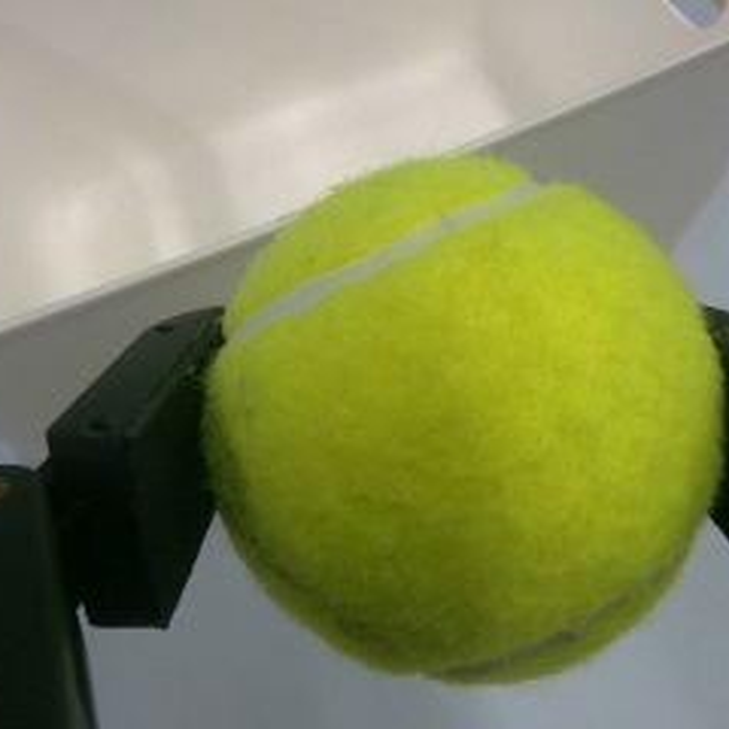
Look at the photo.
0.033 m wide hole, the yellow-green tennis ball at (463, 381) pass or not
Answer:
no
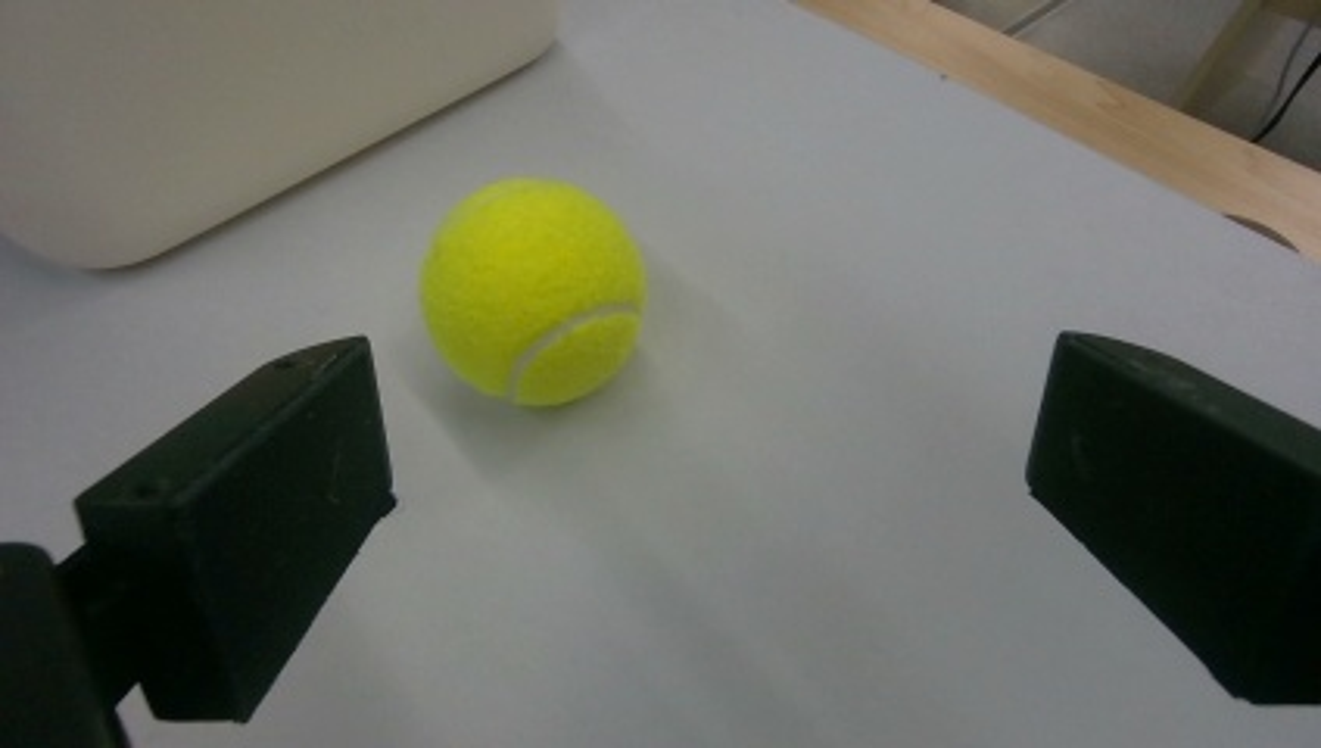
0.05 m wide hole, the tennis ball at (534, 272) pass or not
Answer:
no
